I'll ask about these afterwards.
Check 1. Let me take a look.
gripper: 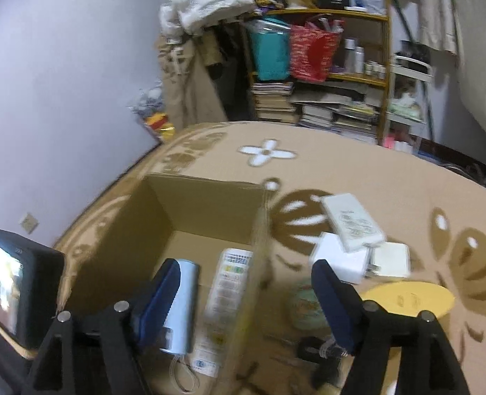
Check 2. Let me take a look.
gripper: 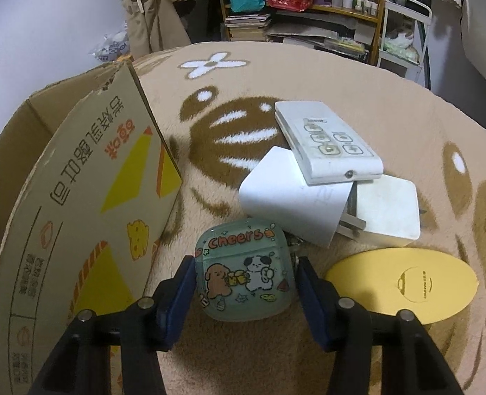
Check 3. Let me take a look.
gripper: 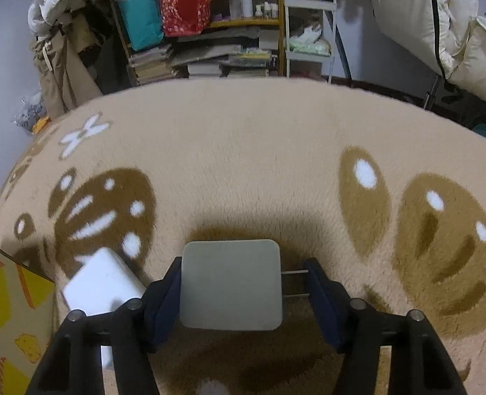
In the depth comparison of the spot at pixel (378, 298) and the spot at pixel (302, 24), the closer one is the spot at pixel (378, 298).
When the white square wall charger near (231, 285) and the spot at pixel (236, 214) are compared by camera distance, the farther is the spot at pixel (236, 214).
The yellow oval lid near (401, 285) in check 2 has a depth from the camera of 10.3 cm.
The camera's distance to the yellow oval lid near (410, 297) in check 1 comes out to 17.5 cm.
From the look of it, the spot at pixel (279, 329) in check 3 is 10.3 cm from the camera.
